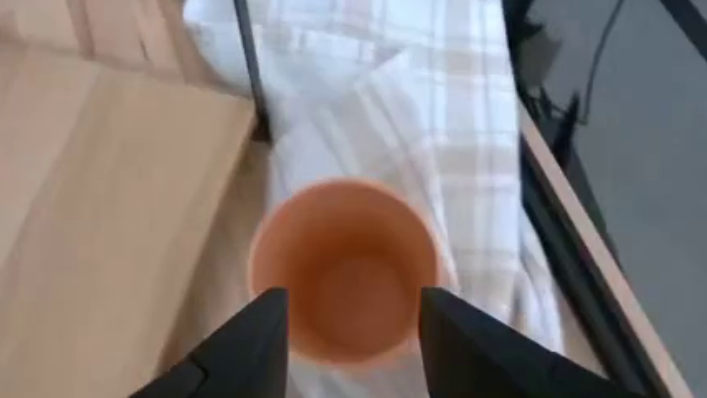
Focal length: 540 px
Question: What's the distance from my viewpoint to the spot at (511,146)? In metres, please. Round it.
Answer: 0.34

Question: Need the farther of the spot at (618,307) and the spot at (251,359) from the camera.
Answer: spot at (618,307)

Question: distance the spot at (40,220) and the spot at (621,223)
In metres, please. Round it.
Answer: 1.21

Question: Relative to the camera, is the spot at (621,223) farther off than the spot at (512,167)?
Answer: yes

Question: distance from camera to the spot at (40,220)? In metres, please. Round it.
Answer: 0.31

Question: Tell me how far into the scene the spot at (14,167) sits, measured from the camera. In metres, please. Round it.
Answer: 0.32

Question: Please give distance of the spot at (251,359) from the spot at (618,307). In metres, please. Round it.
Answer: 0.32

Question: Distance, the spot at (14,167) to the spot at (511,146)? In metres, please. Round it.
Answer: 0.31

